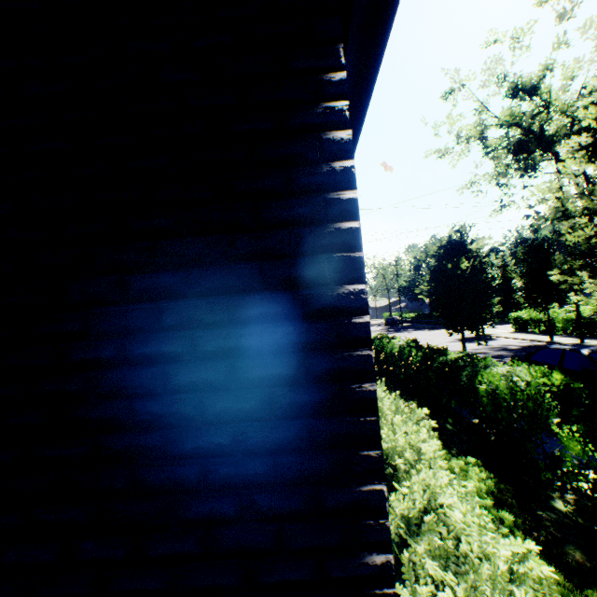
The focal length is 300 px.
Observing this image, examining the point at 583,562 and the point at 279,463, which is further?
the point at 583,562

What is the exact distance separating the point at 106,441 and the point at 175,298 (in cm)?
58

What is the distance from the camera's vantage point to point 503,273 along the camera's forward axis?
45.5 metres

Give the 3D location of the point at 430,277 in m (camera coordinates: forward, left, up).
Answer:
(13.39, -5.92, 0.94)

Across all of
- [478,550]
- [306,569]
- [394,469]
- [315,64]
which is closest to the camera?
[306,569]

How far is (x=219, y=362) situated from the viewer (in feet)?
3.59

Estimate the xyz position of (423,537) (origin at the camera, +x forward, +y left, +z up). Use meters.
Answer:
(1.82, -0.77, -1.46)

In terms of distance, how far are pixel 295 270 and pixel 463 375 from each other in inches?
266

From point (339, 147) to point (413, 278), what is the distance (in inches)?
2193

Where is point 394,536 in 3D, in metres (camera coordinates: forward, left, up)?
(1.95, -0.62, -1.55)

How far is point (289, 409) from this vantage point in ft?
3.53

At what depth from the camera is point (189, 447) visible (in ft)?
3.54

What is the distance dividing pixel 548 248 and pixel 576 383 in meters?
20.6

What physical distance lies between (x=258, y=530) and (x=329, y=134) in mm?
1466

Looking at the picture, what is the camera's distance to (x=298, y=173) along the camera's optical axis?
1126 mm

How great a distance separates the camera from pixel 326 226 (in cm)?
111

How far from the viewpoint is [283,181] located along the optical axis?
113 centimetres

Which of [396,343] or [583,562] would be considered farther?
[396,343]

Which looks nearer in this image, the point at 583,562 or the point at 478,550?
the point at 478,550

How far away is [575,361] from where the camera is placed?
7.80m

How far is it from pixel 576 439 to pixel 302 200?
188 inches

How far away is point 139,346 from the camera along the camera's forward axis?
1104 mm

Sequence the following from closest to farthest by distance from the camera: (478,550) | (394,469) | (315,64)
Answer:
(315,64) → (478,550) → (394,469)
